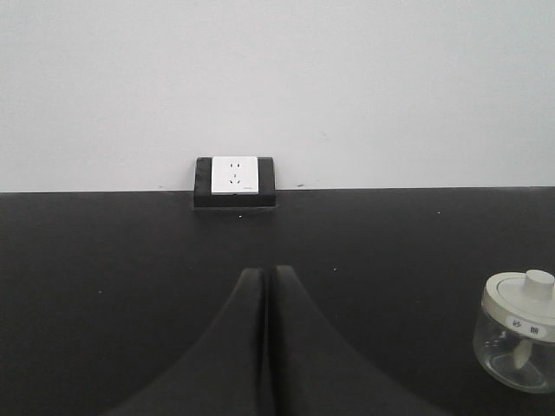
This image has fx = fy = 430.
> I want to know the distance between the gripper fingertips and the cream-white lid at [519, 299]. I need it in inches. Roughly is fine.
13
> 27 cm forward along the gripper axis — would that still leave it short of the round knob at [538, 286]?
no
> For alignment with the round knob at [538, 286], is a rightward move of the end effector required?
yes
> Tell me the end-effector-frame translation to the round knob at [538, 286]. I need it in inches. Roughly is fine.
right 9, down 5, forward 8
